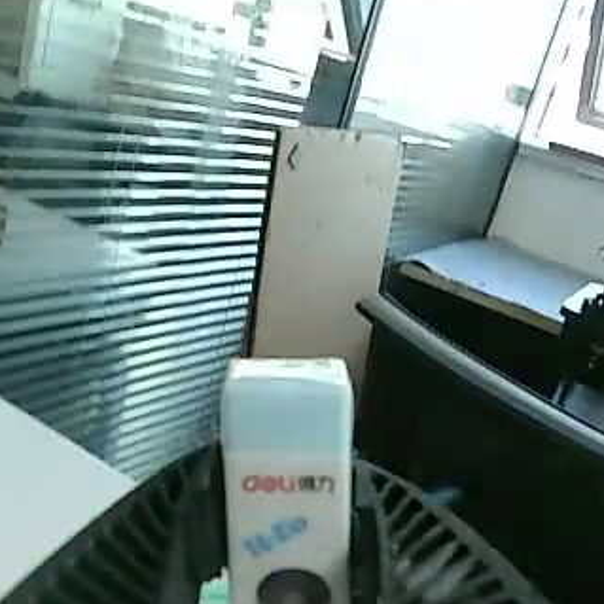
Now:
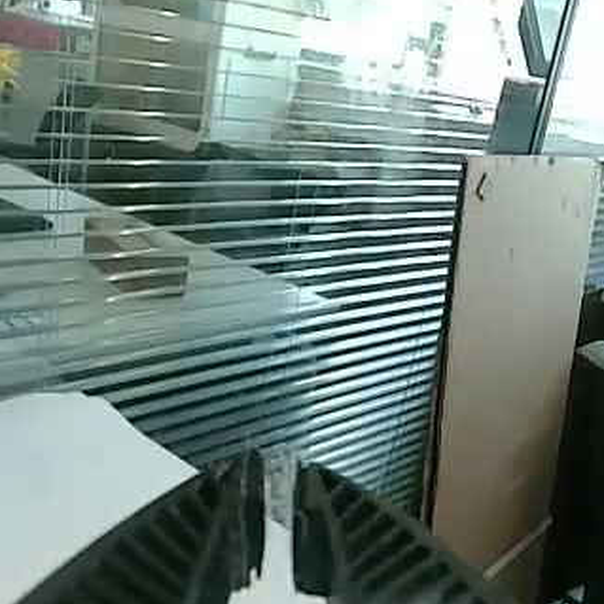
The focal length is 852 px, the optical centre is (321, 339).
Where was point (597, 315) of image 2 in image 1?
[395, 285]
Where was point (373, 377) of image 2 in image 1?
[188, 334]
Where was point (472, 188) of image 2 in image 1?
[284, 157]
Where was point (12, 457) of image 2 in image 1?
out of view
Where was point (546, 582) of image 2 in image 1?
hidden
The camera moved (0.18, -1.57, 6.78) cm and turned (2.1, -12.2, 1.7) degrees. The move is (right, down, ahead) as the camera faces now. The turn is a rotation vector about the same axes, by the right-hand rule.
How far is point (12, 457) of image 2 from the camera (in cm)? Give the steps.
Match in image 1: out of view, so can't triangulate
Depth by eye: about 68.1 cm
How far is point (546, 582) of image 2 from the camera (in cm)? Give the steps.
Match in image 1: hidden, so can't triangulate
Depth by eye: about 146.4 cm
